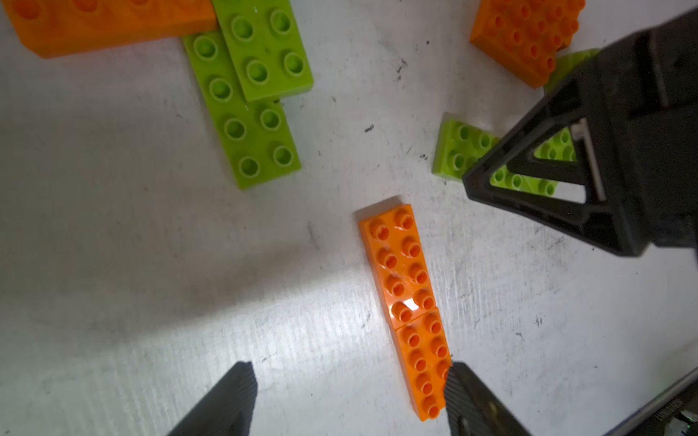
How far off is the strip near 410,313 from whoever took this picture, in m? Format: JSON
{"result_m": 0.158}
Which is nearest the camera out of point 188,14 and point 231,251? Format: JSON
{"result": "point 188,14"}
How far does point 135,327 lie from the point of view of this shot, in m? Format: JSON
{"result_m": 0.125}
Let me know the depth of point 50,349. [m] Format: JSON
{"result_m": 0.116}
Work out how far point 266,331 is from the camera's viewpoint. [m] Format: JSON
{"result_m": 0.145}
